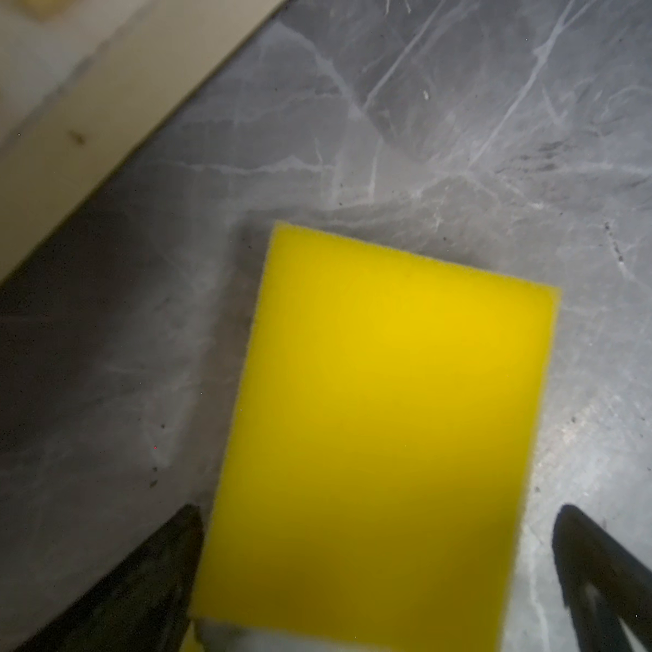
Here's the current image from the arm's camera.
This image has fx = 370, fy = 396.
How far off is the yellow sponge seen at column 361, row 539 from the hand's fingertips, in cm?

Roughly 1.4 cm.

